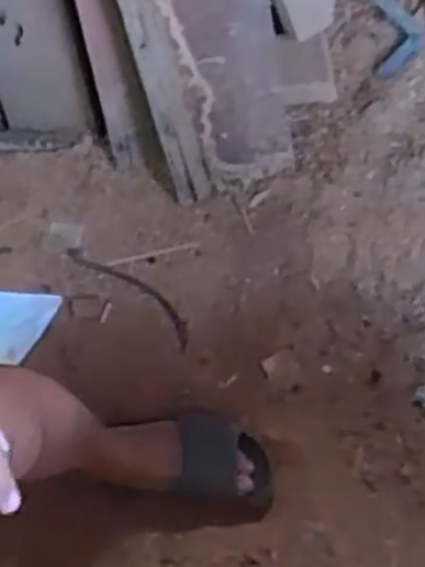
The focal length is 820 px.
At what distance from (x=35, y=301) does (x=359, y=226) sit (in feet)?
1.651

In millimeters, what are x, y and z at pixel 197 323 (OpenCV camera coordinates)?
(-23, 57, 1255)

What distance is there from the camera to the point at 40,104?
1.217 m

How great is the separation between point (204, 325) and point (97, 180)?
0.275 meters

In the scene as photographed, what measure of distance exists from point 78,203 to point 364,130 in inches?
18.06

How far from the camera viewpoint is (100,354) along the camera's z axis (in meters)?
1.243

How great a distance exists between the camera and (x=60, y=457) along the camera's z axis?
970 millimetres

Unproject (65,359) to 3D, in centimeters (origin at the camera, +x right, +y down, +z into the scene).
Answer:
(-21.7, 10.9, 123.6)

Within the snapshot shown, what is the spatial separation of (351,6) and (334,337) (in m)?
0.528

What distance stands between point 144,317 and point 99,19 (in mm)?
452

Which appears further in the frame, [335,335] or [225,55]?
[335,335]

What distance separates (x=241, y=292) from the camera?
49.67 inches

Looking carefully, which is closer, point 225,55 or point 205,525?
point 225,55

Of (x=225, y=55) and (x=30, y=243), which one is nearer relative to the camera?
(x=225, y=55)

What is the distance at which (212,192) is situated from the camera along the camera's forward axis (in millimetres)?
1242

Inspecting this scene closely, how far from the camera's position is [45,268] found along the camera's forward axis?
1.255m

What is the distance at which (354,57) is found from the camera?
1.307m

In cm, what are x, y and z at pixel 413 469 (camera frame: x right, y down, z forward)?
(27.9, 25.3, 120.4)

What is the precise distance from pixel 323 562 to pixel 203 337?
340mm

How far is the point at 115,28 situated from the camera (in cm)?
103.0

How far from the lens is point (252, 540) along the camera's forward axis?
118.5 cm
